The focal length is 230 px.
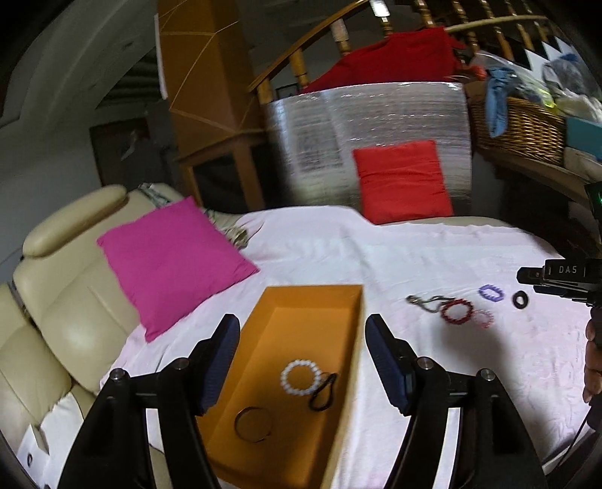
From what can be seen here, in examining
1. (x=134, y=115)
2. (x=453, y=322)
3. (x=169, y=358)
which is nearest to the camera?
(x=453, y=322)

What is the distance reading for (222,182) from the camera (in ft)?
3.55

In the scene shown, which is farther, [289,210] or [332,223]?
[289,210]

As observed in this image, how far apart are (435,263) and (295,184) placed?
873 millimetres

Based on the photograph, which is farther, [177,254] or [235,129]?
[235,129]

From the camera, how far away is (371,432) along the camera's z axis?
23.5 centimetres

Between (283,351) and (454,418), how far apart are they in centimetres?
30.9

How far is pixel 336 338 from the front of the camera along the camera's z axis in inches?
15.33

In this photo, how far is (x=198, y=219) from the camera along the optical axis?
0.70 meters

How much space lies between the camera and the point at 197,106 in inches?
34.09

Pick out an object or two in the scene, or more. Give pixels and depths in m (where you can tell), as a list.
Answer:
- wicker basket (519, 128)
- dark bangle (253, 424)
- magenta cushion (169, 260): 0.569 m
- open orange box (301, 320): 0.451 m
- cream leather sofa (57, 301)
- pale pink sheet (414, 263): 0.528 m

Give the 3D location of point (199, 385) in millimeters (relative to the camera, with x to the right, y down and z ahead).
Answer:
(-35, 44, 66)

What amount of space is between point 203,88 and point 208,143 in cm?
29.8

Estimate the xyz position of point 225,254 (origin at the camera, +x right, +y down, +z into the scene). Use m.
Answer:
(-0.225, -0.011, 0.666)

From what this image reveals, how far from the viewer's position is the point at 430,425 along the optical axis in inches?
1.75

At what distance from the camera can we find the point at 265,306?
46.3cm

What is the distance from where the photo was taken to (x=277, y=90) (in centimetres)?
325.5

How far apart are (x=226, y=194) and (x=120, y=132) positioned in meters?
4.18
